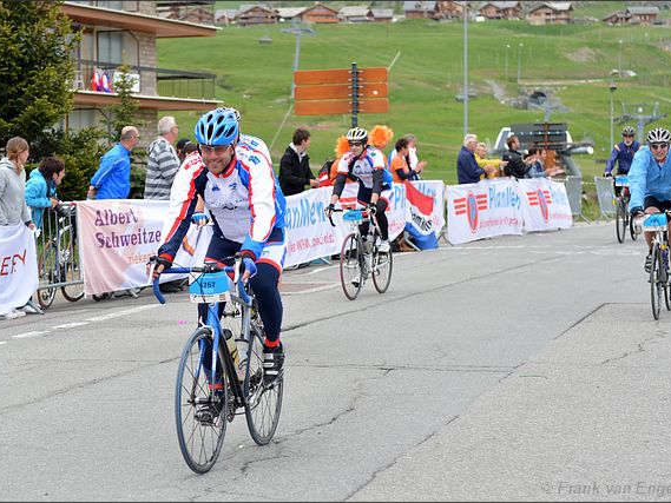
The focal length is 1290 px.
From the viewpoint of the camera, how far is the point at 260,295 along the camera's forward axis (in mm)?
7146

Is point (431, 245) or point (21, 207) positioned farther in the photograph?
point (431, 245)

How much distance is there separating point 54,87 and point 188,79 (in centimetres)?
3945

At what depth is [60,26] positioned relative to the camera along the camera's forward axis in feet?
80.8

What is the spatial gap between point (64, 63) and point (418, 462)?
1994 centimetres

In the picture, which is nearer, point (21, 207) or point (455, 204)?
point (21, 207)

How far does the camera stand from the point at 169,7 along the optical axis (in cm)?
6796

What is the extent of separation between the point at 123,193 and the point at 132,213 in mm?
442

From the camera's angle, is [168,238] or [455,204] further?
[455,204]

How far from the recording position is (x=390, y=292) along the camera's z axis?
1577cm

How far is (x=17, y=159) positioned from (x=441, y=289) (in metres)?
5.54

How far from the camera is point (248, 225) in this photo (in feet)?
23.6

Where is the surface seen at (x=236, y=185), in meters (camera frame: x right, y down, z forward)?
(-0.53, -0.35, 6.90)

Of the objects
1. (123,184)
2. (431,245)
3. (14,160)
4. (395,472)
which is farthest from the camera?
(431,245)

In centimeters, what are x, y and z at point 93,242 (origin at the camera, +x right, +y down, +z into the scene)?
(-279, -11, 1482)

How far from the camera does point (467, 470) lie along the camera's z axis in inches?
257

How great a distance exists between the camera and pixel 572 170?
5630 cm

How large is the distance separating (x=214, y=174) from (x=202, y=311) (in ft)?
2.53

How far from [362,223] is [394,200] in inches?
289

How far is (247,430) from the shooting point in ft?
25.1

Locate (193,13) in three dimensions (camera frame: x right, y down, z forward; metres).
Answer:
(-7.20, -12.12, 65.40)

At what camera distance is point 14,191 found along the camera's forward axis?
44.2ft

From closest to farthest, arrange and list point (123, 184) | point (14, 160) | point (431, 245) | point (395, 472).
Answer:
point (395, 472) → point (14, 160) → point (123, 184) → point (431, 245)
